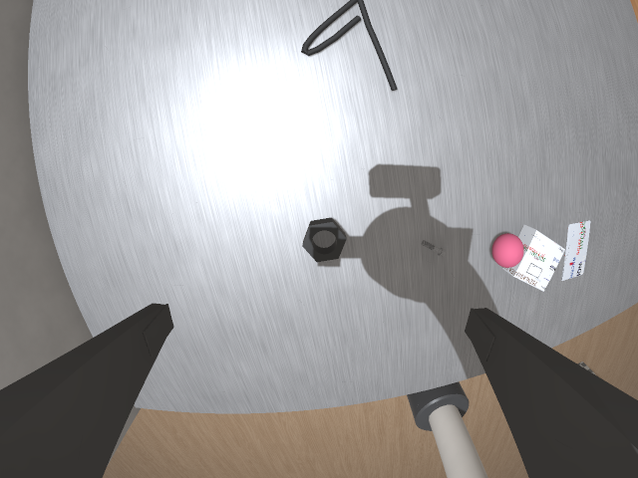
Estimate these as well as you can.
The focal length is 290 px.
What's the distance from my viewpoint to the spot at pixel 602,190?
28.5cm.
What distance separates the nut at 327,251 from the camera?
29.8cm.
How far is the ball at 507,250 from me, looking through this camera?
27.4cm.
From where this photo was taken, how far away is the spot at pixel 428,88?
26.1cm.
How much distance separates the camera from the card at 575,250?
31.0cm.
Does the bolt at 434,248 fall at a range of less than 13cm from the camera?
No.
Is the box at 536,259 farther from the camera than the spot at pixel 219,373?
No.
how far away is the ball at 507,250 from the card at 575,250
16.9cm.
